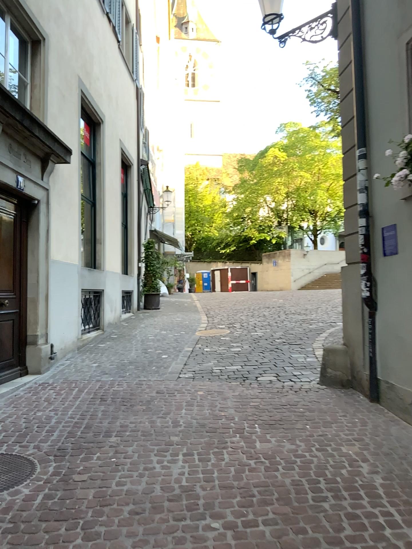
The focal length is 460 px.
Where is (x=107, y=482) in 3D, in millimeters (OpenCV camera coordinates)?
(-650, 1422, 3029)

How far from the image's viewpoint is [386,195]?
14.3ft

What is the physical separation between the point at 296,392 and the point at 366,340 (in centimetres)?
95

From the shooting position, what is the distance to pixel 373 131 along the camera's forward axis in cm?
448

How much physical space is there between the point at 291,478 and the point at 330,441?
2.36ft

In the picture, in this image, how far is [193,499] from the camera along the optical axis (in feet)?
9.13

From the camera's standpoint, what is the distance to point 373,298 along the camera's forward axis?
15.3 feet

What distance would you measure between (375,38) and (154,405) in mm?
4143

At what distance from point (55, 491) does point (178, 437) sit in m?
1.11

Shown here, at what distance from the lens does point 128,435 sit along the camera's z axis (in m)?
3.84

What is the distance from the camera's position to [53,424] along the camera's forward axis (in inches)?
162

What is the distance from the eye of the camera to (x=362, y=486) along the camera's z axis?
2871 mm

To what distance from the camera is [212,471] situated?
3.13 metres

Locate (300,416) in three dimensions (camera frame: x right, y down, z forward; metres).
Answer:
(0.88, 1.36, 4.21)

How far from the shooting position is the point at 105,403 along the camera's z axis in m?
4.68

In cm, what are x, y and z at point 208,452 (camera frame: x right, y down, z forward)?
(2, 139, 345)
